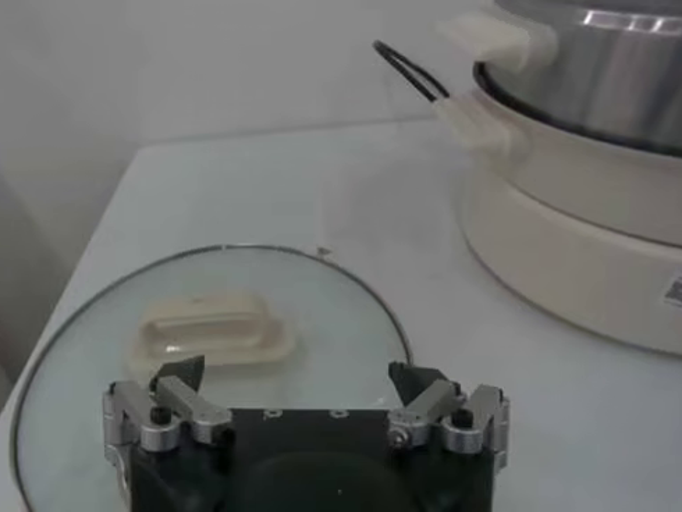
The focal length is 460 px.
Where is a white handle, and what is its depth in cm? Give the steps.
Position in the image: (206, 330)
Opposite edges: (133, 345), (281, 321)
Span in pixels = sqrt((281 - 133)^2 + (345 - 321)^2) = 150 px
Actual span ≈ 10.5 cm
Distance = focal length * actual span / span in pixels = 460 * 10.5 / 150 = 32.2 cm
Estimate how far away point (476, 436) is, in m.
0.15
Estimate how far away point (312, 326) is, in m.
0.36
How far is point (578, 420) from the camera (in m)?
0.29
